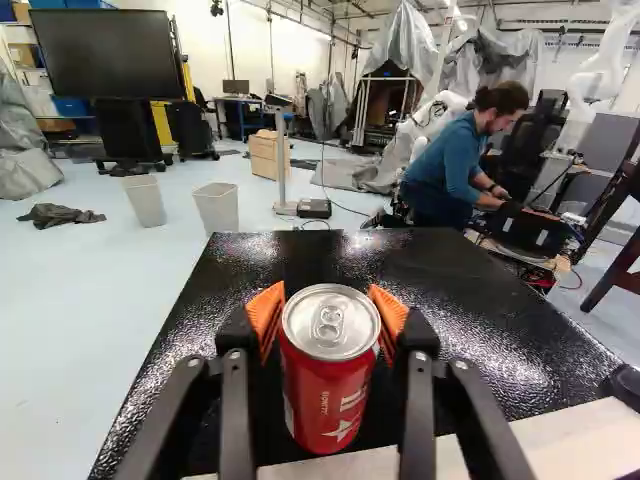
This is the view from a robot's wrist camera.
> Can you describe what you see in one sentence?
A red drink can is between my orange-tipped gripper fingers above a shiny black surface, with a person working on equipment in a cluttered lab behind it.
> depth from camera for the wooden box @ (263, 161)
3.39m from the camera.
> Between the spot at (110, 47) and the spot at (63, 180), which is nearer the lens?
The spot at (110, 47) is closer to the camera.
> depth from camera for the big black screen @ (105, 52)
Depth: 2.56m.
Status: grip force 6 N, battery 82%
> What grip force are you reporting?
6 N
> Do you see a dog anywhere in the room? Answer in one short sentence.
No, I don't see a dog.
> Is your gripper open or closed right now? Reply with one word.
Closed
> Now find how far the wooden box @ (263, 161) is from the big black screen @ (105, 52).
Looks like 2.03m.
